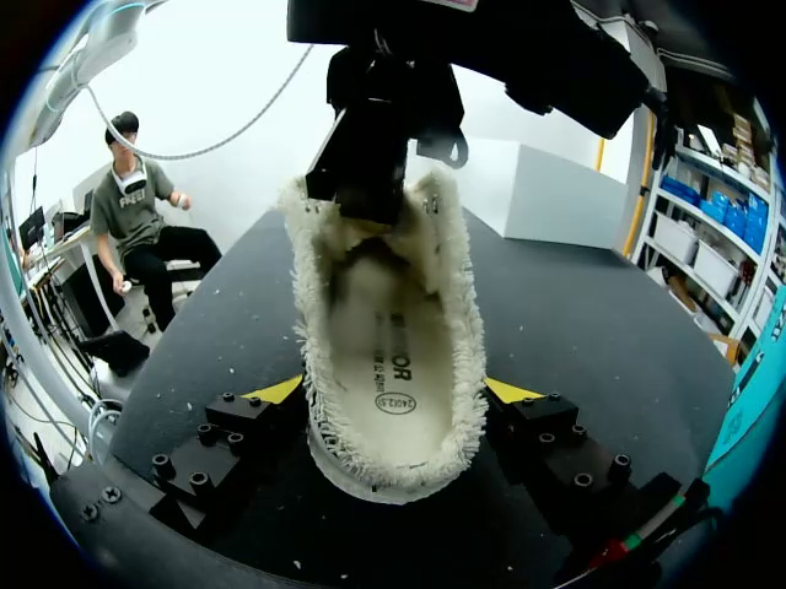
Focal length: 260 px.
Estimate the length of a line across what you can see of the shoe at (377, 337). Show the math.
Actual span ≈ 7.3 cm
Edge pixels: (302, 347), (481, 325)
Span in pixels = √((481 - 302)² + (347 - 325)²) = 180 px
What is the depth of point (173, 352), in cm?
13.4
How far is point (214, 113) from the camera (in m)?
0.984
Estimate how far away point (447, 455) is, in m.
0.075
